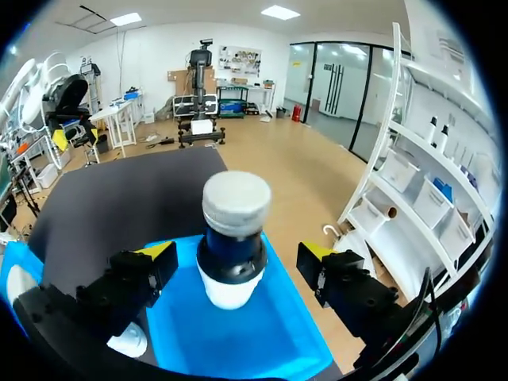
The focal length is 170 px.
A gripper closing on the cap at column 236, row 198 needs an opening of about 3.8 cm.
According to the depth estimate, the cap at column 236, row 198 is 9.2 cm from the camera.
